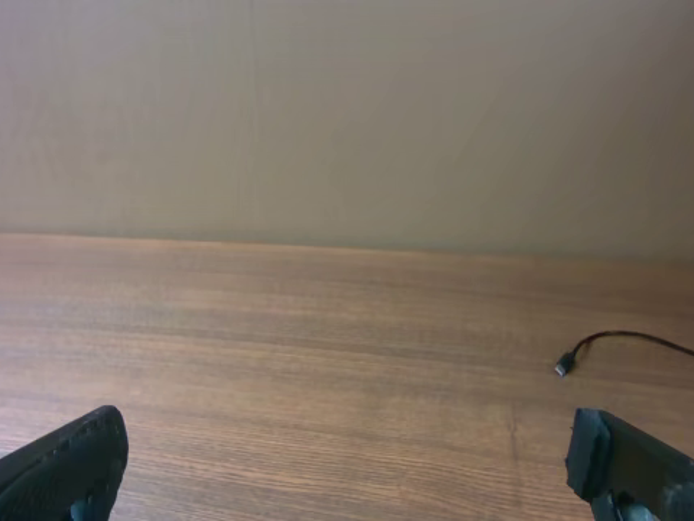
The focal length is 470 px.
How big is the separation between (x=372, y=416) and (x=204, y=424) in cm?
12.7

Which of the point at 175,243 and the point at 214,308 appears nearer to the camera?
the point at 214,308

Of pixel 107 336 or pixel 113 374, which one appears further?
pixel 107 336

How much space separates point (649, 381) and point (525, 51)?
367 millimetres

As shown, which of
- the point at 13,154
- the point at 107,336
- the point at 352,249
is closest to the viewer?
the point at 107,336

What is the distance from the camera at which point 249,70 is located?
582 millimetres

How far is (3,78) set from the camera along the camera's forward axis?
0.638 meters

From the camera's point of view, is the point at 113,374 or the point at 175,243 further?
the point at 175,243

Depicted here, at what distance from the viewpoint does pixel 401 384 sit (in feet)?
1.280

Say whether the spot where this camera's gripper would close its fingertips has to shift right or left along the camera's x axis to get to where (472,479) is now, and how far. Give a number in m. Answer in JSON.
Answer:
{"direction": "right", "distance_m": 0.080}

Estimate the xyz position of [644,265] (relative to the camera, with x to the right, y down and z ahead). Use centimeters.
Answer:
(37.2, 0.6, 57.7)

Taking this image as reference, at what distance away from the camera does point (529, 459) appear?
31.7 centimetres

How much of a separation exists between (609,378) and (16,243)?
0.780 m

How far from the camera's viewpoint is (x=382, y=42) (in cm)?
54.3

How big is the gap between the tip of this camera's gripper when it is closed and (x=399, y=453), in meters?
0.253

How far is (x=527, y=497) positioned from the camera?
0.955 ft

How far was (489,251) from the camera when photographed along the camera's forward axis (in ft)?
2.074

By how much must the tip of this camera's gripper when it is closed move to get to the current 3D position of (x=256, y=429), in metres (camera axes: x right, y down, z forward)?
(-0.069, 0.091, 0.255)

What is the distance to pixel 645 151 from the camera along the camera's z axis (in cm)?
54.8

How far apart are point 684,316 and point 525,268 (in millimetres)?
170

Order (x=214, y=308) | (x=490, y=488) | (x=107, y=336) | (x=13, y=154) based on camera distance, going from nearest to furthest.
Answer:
(x=490, y=488)
(x=107, y=336)
(x=214, y=308)
(x=13, y=154)

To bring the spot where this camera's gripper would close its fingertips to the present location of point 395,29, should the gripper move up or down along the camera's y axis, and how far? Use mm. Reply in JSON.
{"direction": "up", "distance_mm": 299}

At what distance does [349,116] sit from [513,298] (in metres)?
0.296

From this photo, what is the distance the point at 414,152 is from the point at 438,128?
4.2 cm

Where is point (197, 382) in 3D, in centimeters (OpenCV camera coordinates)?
(-12.7, 10.4, 40.0)

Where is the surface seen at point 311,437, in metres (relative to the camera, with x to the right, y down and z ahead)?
(-0.025, 0.129, 0.341)

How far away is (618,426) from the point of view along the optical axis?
0.082m
